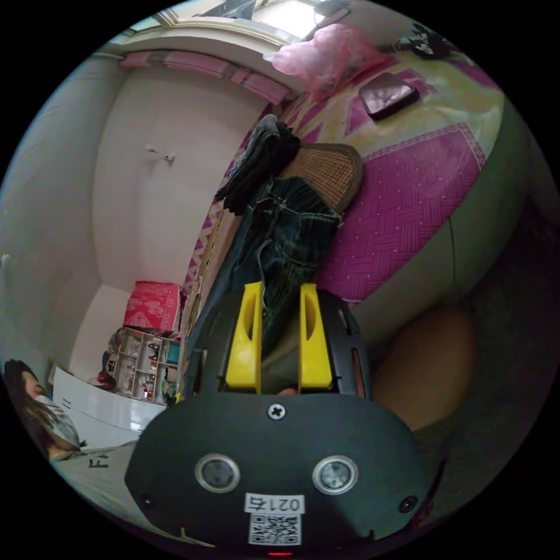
[request] What's the depth of the mat near (329, 171) in this frame, in centimetres?
[reply] 29
[request] At what distance from the camera does the dark garment near (259, 160) appear, in centimetres?
[reply] 56
[request] quick q: the surface at (234, 155) farther from cam than the surface at (156, 244)? Yes or no?
[reply] No
[request] Depth of the surface at (160, 271) from the viewer, in centimetres?
[reply] 332
[request] Depth comparison between the surface at (257, 156) and the surface at (203, 169): which is farther?
[reply] surface at (203, 169)
[request] Estimate the distance between the camera and the surface at (178, 300). Use centimetres.
[reply] 355
